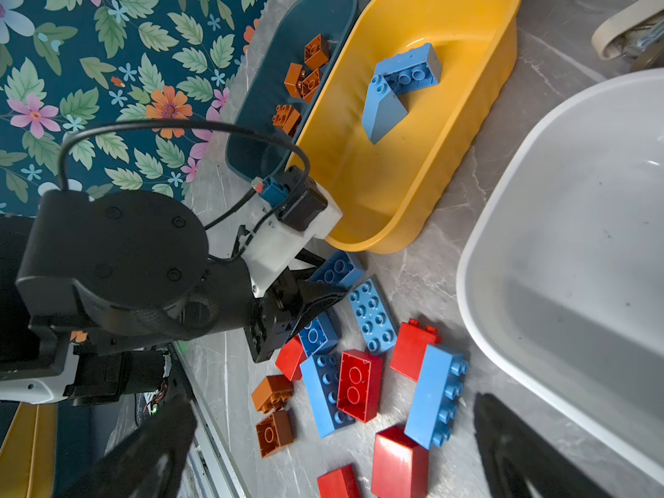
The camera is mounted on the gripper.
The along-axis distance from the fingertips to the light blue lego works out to 16.3 centimeters.
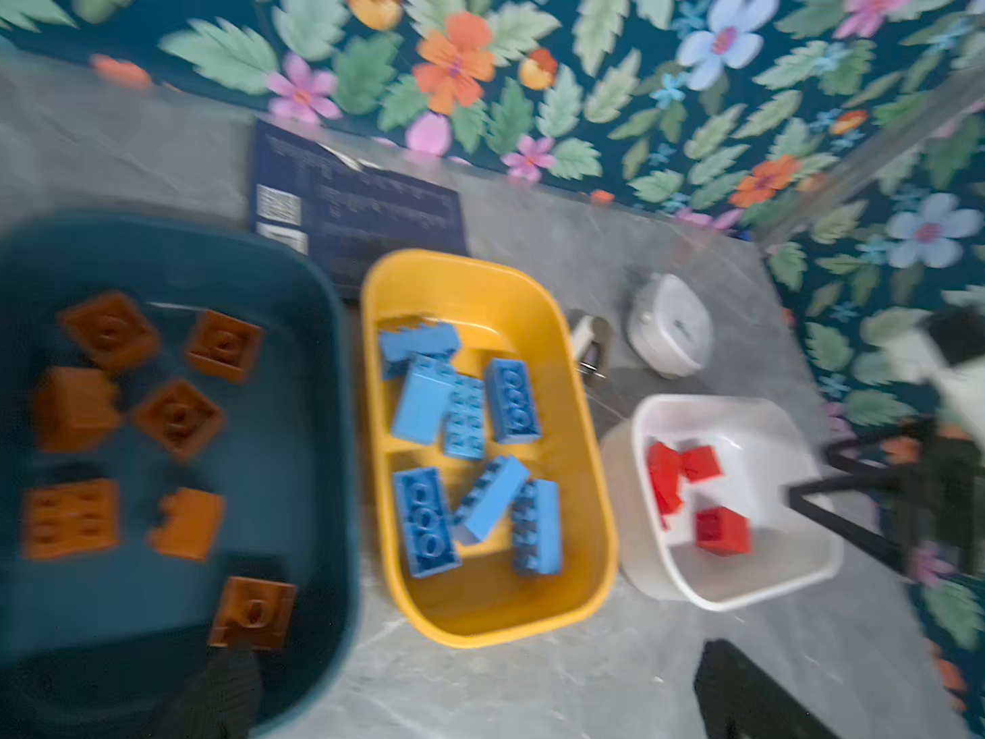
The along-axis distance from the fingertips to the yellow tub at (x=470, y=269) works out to 28.7 centimeters.
